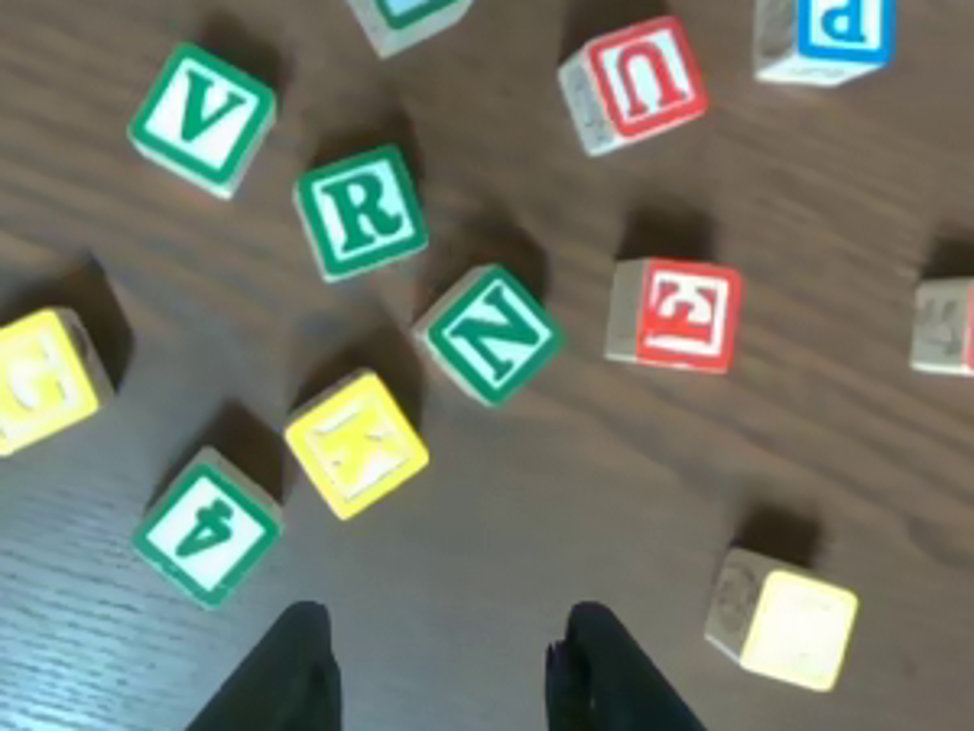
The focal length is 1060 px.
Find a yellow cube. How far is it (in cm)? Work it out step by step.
Position in the image: (352, 436)
Endpoints: (323, 394), (386, 492)
Size in the image = sqrt((386 - 323)^2 + (492 - 394)^2) = 117 px
Physical size ≈ 3.2 cm
Distance from the camera = focal length * physical size / size in the image = 1060 * 3.2 / 117 = 29.0 cm
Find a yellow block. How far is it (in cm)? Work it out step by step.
Position in the image: (800, 631)
Endpoints: (784, 681), (816, 579)
Size in the image = sqrt((816 - 784)^2 + (681 - 579)^2) = 107 px
Physical size ≈ 3.1 cm
Distance from the camera = focal length * physical size / size in the image = 1060 * 3.1 / 107 = 30.7 cm
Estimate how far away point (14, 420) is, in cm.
27.7
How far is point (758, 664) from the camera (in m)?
0.30
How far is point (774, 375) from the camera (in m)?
0.34
